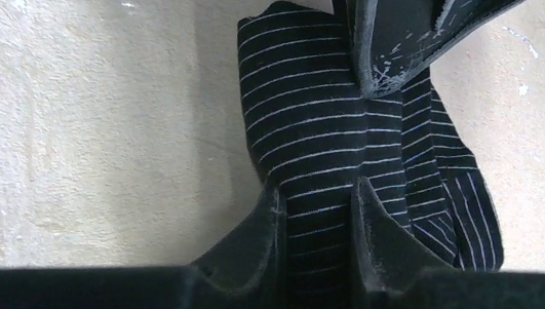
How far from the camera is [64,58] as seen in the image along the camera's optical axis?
0.135 m

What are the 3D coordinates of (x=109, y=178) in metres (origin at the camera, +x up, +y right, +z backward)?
(-0.007, -0.049, -0.141)

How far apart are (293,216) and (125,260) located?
0.214 ft

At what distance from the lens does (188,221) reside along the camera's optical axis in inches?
5.97

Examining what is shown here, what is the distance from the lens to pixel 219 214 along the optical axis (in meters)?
0.156

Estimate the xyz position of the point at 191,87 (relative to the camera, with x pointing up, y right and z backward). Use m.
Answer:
(0.022, -0.026, -0.149)

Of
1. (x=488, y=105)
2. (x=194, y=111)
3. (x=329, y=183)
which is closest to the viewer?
(x=329, y=183)

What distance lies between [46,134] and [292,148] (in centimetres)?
7.0

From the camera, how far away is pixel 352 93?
13.2cm

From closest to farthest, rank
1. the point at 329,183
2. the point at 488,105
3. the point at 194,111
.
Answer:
the point at 329,183 → the point at 194,111 → the point at 488,105

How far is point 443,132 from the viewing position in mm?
168

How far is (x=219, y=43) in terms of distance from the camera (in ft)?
0.497

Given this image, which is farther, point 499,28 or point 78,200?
point 499,28

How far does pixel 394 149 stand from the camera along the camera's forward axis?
14.4 centimetres

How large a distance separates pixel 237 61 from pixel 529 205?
175mm

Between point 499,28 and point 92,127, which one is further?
point 499,28

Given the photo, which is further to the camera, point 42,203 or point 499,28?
point 499,28

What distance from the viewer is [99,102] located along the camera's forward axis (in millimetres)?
139

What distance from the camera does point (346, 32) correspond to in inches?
5.29

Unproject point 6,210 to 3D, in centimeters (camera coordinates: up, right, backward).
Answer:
(-1.5, -7.3, -13.2)

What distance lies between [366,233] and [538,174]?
0.579 feet

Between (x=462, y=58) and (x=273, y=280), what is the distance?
0.549 ft

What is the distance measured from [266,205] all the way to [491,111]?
0.473 feet
